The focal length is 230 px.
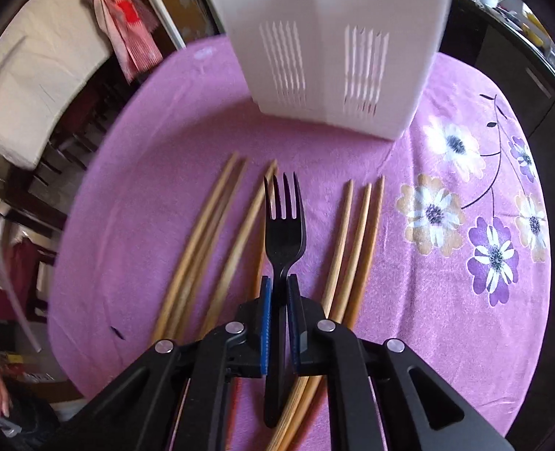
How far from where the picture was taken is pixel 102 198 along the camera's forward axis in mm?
207

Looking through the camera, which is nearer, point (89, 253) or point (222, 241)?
point (222, 241)

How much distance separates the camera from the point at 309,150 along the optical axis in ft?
0.567

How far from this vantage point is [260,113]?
196mm

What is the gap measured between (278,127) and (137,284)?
0.185 meters

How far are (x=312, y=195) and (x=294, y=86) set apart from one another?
8.5 centimetres

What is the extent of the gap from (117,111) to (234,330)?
1987 mm

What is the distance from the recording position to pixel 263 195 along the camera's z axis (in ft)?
0.544

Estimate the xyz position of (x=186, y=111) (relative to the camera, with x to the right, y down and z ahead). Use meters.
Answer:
(-0.106, -0.134, 0.223)

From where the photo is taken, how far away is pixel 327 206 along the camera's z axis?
15.5cm

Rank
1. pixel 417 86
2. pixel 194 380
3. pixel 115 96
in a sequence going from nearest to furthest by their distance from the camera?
pixel 194 380, pixel 417 86, pixel 115 96

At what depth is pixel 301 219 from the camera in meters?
0.137

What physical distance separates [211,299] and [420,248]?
0.150m

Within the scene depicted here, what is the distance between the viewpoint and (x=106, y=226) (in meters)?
0.192

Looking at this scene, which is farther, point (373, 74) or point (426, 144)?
point (426, 144)

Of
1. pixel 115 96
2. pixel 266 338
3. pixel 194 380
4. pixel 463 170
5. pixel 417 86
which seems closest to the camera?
pixel 194 380

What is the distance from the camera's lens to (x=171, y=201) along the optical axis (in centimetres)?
18.2

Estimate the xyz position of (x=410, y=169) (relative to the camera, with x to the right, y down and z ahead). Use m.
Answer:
(0.105, -0.044, 0.152)

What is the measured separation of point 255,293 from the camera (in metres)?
0.144

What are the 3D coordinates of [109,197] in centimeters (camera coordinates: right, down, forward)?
(-19.3, -3.3, 20.5)

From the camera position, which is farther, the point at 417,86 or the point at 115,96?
the point at 115,96

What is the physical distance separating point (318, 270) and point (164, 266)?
12.0 centimetres

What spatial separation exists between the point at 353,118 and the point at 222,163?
115 mm
